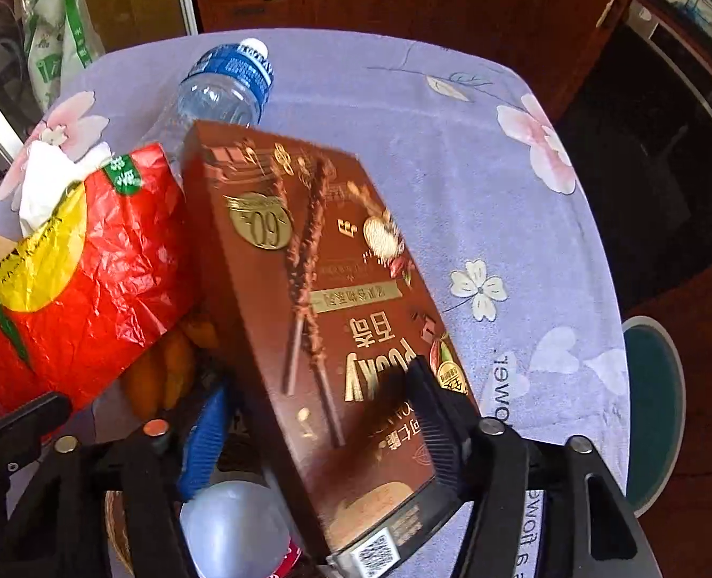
What's the depth of the spot at (x=422, y=62) in this frame in cm? No need to be exact. Just the number.
=> 29
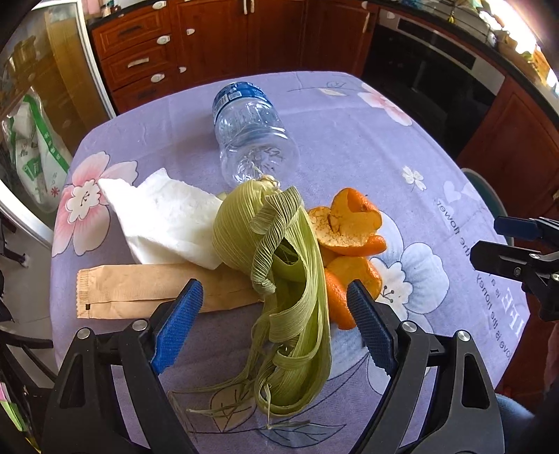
What's the depth of the spot at (x=238, y=174) in this frame in cm? No need to be exact. Just the number.
=> 17
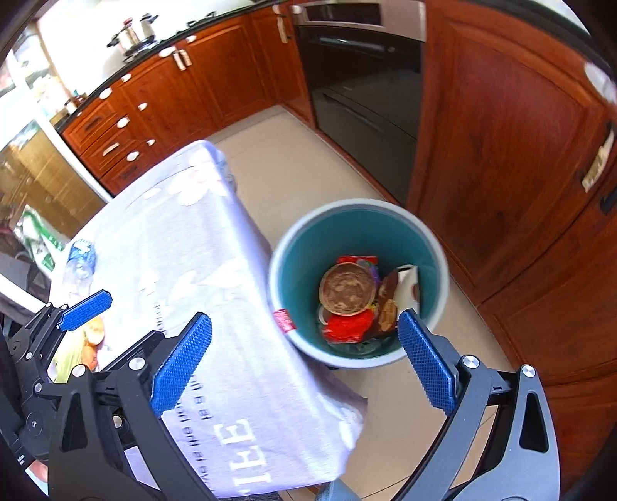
What's the depth of the spot at (x=223, y=232) in this frame in cm? No need to be exact. Just the number.
=> 30
